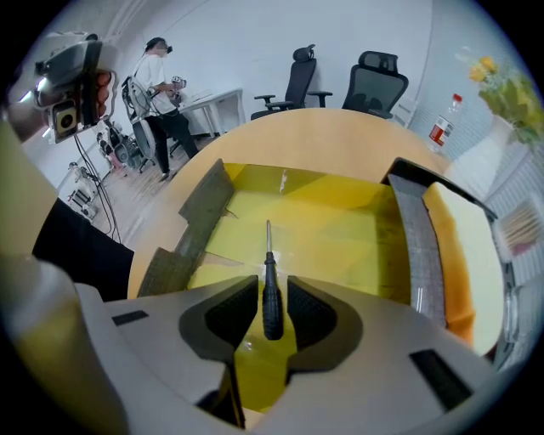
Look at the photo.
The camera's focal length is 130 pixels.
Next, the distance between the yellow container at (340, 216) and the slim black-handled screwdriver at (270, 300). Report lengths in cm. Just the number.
11.8
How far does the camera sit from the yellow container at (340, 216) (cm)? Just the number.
14.2
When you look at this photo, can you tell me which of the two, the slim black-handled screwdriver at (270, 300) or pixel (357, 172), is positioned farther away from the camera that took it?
pixel (357, 172)
